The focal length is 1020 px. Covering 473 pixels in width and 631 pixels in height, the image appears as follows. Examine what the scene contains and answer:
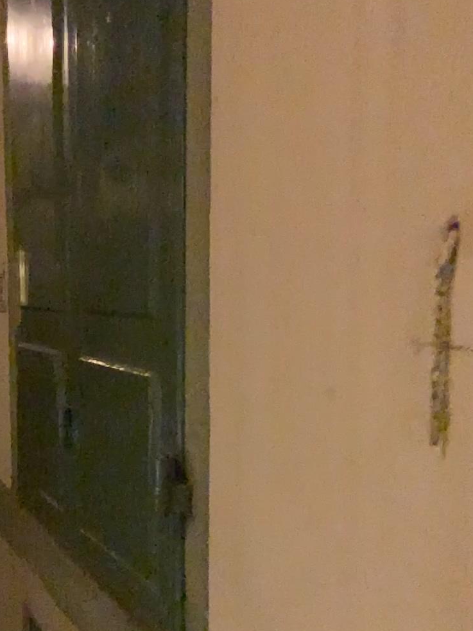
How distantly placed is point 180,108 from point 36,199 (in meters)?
1.08

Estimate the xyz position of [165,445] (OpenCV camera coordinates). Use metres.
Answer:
(-0.12, 0.22, 1.73)

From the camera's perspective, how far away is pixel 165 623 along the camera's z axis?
5.74 ft

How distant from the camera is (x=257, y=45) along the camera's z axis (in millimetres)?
1393

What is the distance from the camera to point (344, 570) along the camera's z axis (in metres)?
1.15

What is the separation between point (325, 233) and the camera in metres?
1.19

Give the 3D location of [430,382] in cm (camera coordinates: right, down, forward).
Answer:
(18, 6, 99)

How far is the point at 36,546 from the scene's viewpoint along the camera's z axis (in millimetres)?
2677

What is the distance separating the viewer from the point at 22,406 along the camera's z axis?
2860mm

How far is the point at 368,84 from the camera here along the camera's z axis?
1.10 m

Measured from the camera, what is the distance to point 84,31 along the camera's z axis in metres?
2.15

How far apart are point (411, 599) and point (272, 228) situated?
526 mm

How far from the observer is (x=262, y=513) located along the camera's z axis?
138cm

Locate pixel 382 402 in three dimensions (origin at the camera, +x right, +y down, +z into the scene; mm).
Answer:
(151, 90, 1075)
